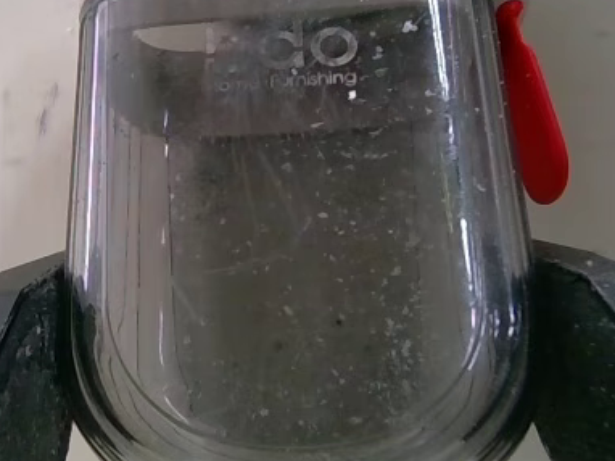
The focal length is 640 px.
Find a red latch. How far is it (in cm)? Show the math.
Pixel: (532, 108)
Opposite edges: (507, 3), (553, 203)
Size in pixels = sqrt((553 - 507)^2 + (203 - 3)^2) = 205 px
Real size ≈ 3.1 cm
Distance from the camera = focal length * real size / size in pixels = 640 * 3.1 / 205 = 9.7 cm
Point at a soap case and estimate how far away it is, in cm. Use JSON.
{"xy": [300, 297], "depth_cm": 8.1}
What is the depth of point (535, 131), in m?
0.088
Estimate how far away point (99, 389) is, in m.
0.082
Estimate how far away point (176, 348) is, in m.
0.081
